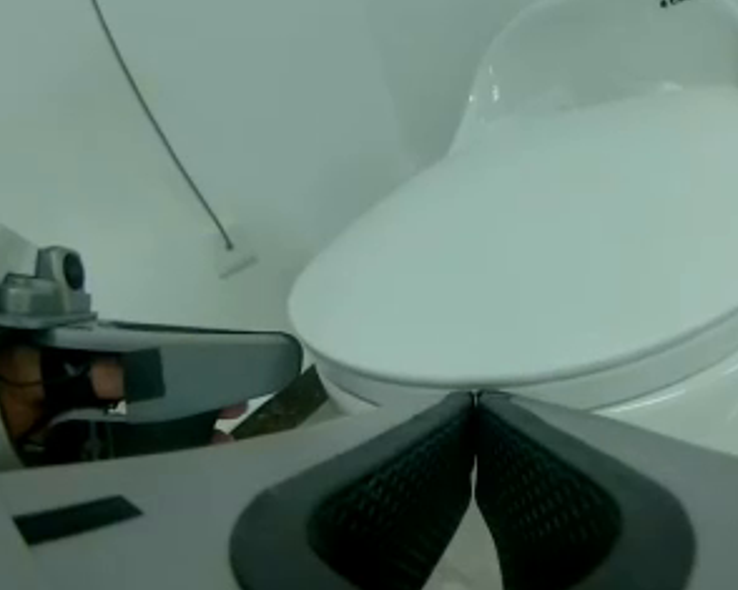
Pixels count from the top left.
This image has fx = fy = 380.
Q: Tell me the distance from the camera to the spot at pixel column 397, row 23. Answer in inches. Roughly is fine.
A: The spot at pixel column 397, row 23 sits about 33 inches away.
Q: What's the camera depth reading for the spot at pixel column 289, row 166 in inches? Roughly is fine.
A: The spot at pixel column 289, row 166 sits about 33 inches away.
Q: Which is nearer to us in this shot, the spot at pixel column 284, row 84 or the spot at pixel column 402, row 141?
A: The spot at pixel column 284, row 84 sits closer.
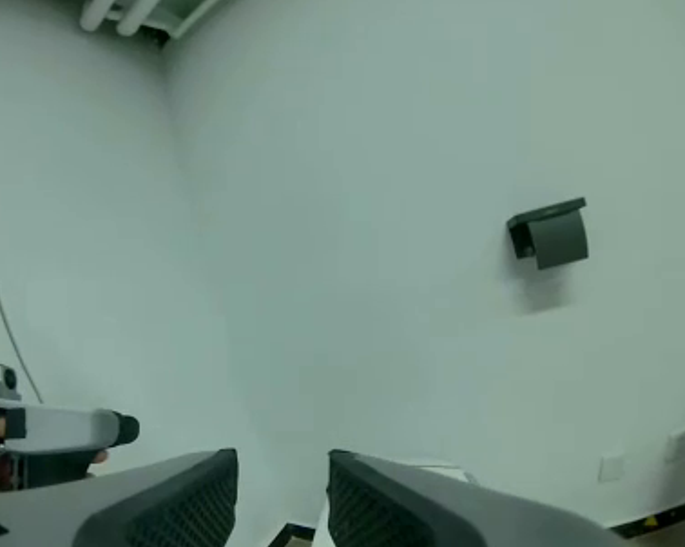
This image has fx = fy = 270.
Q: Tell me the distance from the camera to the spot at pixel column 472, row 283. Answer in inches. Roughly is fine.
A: The spot at pixel column 472, row 283 sits about 28 inches away.
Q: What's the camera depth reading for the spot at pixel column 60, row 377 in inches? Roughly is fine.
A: The spot at pixel column 60, row 377 sits about 17 inches away.
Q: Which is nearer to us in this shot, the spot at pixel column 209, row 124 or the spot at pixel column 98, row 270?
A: The spot at pixel column 98, row 270 sits closer.
